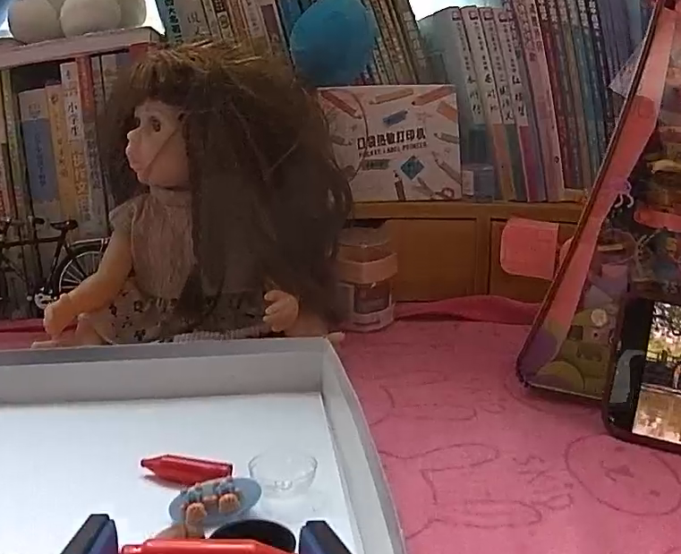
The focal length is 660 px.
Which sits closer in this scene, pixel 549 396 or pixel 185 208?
pixel 549 396

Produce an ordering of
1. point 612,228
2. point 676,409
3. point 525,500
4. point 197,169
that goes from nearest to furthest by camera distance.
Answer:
1. point 525,500
2. point 676,409
3. point 612,228
4. point 197,169

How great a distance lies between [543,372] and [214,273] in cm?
22.6

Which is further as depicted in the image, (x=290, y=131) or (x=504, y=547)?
(x=290, y=131)

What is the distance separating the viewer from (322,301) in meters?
0.463

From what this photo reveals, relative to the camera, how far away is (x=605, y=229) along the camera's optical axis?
0.364 metres

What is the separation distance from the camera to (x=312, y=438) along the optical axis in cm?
33.6

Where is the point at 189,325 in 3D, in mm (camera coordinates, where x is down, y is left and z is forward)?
(33, 106, 460)

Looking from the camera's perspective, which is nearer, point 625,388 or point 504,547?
point 504,547

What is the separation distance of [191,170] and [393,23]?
25.8 cm

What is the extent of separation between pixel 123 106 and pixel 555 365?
0.352 m

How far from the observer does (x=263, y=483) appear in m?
0.294

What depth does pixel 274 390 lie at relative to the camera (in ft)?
1.285

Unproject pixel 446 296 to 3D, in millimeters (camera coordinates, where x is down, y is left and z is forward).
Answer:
(15, -89, 561)

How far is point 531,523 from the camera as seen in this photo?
26.8 cm

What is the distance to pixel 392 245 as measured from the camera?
1.687 feet

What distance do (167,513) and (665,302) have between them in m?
0.281

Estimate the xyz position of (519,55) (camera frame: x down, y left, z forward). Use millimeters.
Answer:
(-195, -162, 553)

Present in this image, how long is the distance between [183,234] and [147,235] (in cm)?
2.8

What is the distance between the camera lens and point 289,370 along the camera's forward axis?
1.288ft

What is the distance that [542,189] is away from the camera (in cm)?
57.7

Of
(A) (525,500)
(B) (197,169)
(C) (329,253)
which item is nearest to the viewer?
(A) (525,500)

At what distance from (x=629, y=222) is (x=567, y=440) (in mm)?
129
